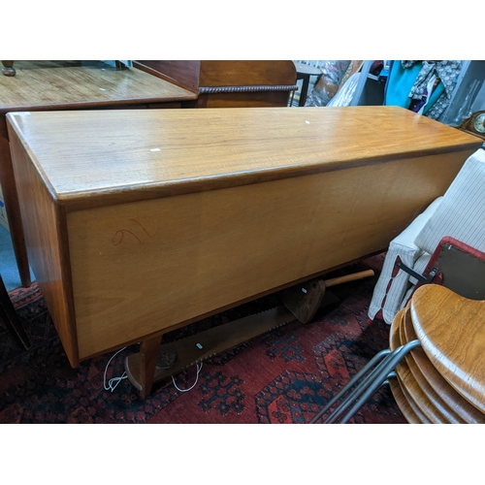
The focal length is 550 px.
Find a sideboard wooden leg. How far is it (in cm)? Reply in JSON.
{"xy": [148, 364], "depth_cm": 154.1}
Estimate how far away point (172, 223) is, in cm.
125.8
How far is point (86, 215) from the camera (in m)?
1.135
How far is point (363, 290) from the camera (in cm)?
229.1
